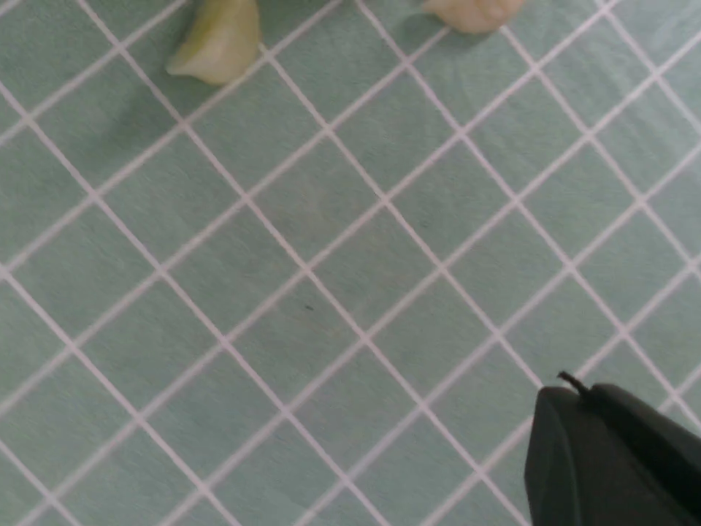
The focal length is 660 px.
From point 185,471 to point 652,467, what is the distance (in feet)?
0.748

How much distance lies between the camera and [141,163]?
0.277m

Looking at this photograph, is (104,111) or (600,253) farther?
(600,253)

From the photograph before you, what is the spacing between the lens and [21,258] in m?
0.264

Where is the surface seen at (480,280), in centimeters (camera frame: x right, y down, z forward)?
(6.2, 0.9, 31.6)

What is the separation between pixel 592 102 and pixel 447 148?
0.079m

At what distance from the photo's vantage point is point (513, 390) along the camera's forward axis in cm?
31.6

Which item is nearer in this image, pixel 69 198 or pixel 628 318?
pixel 69 198

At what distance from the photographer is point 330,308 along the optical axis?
299 mm

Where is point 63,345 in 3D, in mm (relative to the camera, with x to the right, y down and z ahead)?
(-118, 34, 266)

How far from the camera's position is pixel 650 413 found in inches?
4.11

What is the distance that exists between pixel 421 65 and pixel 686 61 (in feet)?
0.458

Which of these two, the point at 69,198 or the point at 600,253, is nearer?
the point at 69,198

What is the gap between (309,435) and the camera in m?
0.293

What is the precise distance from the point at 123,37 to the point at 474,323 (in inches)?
7.93

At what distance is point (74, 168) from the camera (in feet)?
0.887

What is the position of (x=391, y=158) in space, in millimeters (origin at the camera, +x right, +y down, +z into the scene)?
(19, -48, 308)

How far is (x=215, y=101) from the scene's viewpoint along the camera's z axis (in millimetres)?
286

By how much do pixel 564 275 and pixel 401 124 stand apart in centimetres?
10.8

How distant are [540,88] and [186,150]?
0.172m

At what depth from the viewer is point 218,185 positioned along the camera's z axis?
284 millimetres
